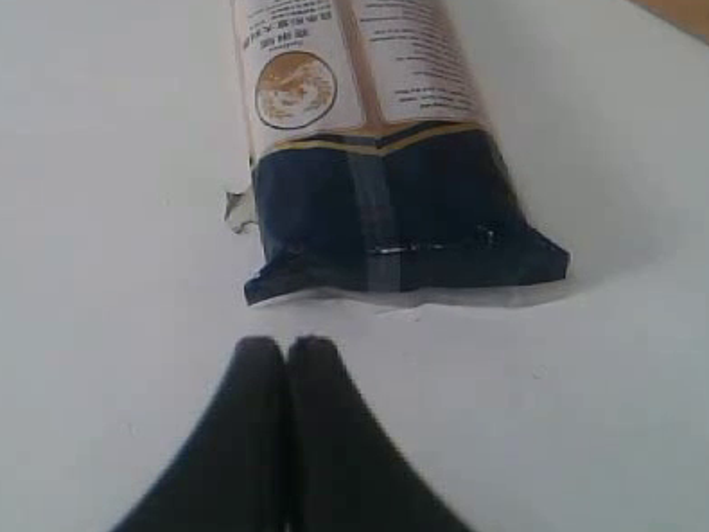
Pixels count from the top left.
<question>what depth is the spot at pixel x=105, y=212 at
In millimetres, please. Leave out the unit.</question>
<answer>316</answer>
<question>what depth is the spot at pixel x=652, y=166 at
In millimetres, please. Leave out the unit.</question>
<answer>335</answer>
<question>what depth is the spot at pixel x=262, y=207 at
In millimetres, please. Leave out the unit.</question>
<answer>290</answer>
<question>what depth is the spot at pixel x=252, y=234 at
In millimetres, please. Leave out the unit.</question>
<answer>311</answer>
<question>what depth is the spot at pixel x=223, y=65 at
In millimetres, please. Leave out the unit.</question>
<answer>370</answer>
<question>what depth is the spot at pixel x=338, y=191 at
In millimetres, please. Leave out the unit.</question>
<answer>282</answer>
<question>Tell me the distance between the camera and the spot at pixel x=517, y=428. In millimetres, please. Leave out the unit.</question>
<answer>265</answer>
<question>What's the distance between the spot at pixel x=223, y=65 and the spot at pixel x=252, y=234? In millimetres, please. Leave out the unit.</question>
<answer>98</answer>
